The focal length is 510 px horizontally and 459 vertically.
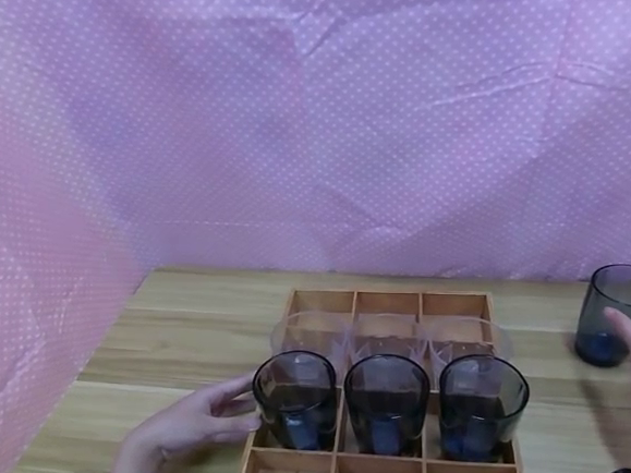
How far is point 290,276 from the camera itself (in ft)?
2.50

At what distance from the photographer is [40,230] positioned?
58.6 cm

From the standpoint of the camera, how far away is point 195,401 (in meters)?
0.49

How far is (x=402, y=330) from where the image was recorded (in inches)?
23.07

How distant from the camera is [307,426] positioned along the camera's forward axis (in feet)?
1.50

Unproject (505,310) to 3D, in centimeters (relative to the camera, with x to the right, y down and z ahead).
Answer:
(25.1, 10.9, 64.8)

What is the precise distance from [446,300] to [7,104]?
0.56m

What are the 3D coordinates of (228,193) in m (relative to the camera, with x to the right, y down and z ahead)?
(-0.113, -0.062, 0.684)

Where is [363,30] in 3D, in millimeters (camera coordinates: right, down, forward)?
(47, -218, 515)

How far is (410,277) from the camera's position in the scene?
2.404ft

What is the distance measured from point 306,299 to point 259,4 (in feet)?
1.24

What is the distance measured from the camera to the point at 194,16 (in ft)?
1.75

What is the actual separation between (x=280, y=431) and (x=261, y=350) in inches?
6.03

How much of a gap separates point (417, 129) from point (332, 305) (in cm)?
26.5

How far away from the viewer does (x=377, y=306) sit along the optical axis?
0.65 meters

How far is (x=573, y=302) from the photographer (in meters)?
0.66

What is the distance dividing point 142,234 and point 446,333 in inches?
18.25
